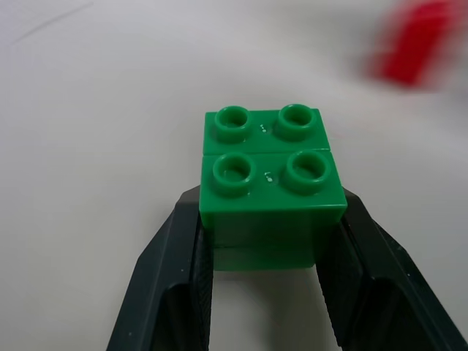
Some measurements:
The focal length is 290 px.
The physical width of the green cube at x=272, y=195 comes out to 3.4cm.
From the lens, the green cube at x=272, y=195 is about 6.9cm away.
